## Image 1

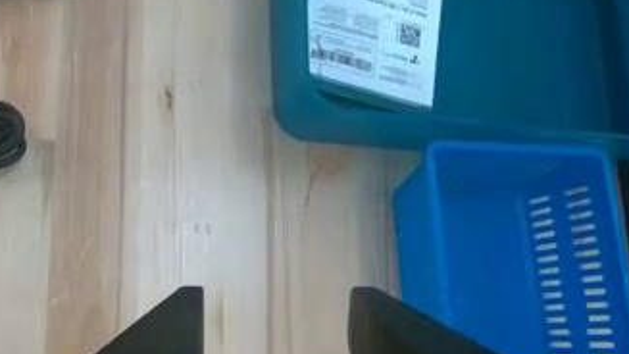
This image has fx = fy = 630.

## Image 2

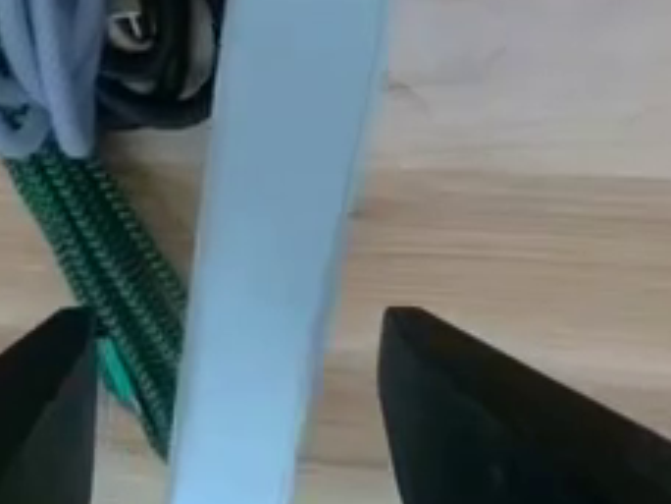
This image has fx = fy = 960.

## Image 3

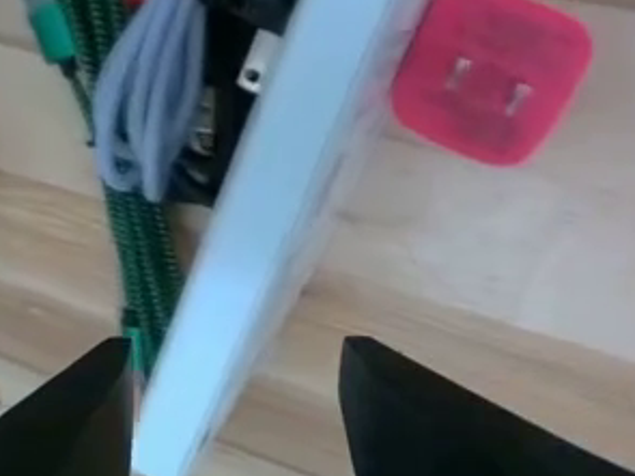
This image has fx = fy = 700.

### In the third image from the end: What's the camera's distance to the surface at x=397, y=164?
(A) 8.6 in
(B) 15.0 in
B

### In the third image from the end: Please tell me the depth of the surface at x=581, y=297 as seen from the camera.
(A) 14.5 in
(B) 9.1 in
A

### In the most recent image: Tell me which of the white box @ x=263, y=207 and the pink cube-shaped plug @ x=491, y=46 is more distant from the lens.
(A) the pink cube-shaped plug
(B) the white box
A

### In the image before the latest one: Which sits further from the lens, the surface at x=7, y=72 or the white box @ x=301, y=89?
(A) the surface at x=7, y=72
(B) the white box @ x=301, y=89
A

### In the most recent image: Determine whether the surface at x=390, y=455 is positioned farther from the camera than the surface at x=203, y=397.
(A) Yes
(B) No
B

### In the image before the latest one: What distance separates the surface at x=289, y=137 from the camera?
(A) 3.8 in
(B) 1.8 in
A

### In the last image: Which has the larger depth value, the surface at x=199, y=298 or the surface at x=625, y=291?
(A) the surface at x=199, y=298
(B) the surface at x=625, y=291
B

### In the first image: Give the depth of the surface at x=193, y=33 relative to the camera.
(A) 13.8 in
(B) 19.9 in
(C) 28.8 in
A

